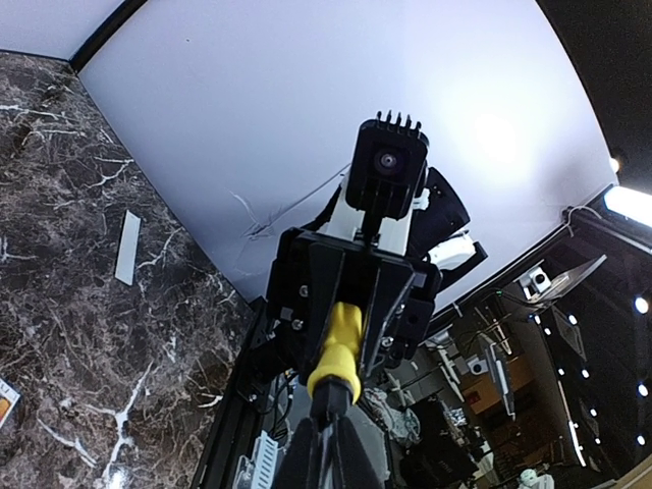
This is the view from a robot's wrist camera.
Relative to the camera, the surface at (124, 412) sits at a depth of 31.3 cm.
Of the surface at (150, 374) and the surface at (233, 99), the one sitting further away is the surface at (233, 99).
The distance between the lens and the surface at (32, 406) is 22.0 cm.
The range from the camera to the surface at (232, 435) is 43.6 cm.
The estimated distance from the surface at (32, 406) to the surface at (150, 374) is 17.0 cm.
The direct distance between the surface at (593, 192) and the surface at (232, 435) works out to 93.8 cm.
